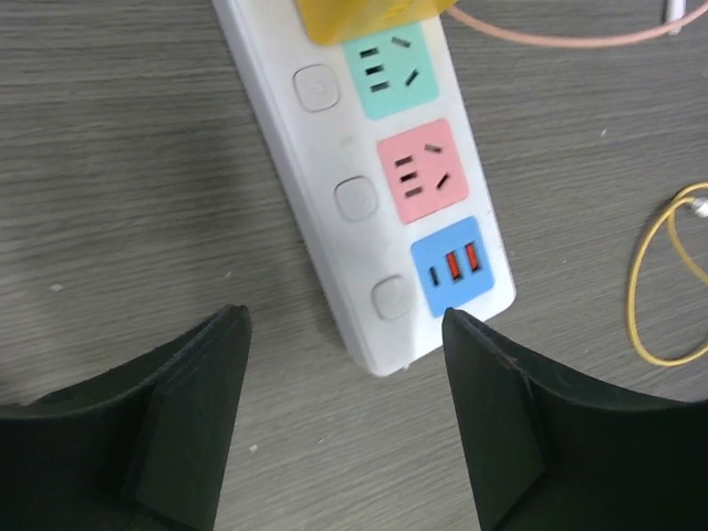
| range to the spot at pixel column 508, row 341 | 110 millimeters. |
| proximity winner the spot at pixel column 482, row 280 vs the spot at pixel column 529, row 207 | The spot at pixel column 482, row 280. |
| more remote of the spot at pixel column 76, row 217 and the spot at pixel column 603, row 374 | The spot at pixel column 603, row 374. |
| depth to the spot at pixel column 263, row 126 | 167 millimeters. |
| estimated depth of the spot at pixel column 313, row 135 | 154 millimeters. |
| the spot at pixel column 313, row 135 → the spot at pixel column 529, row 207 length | 133 millimeters. |
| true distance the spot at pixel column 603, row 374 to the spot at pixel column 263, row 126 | 245 millimeters. |
